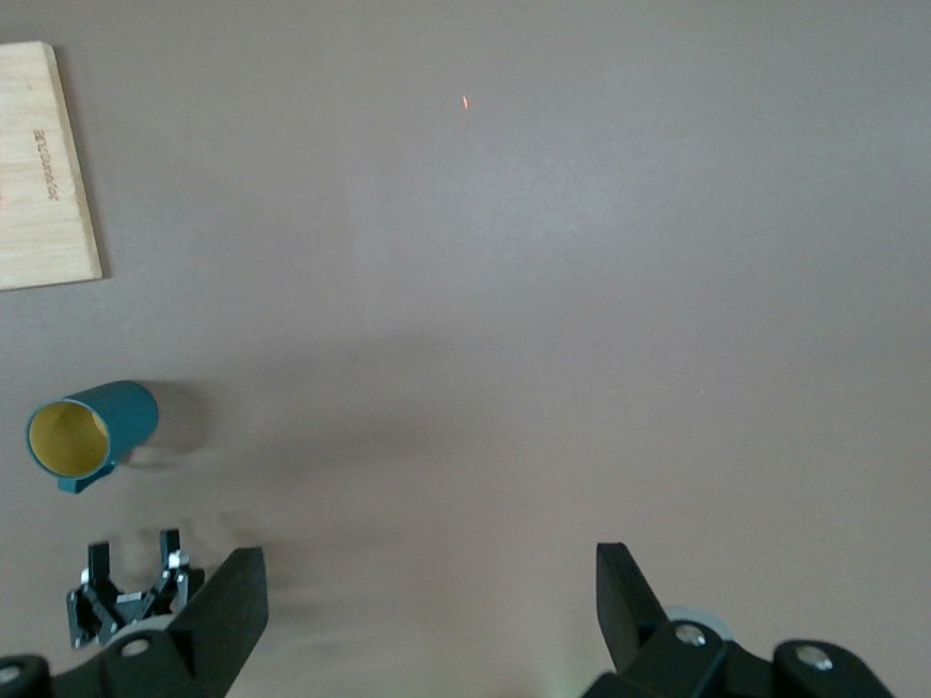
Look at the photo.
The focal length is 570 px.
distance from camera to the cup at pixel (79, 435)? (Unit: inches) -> 23.6
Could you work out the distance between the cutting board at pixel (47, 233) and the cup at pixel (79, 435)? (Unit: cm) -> 21.7
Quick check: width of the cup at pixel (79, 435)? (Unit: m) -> 0.077
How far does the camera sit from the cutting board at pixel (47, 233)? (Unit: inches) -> 23.0
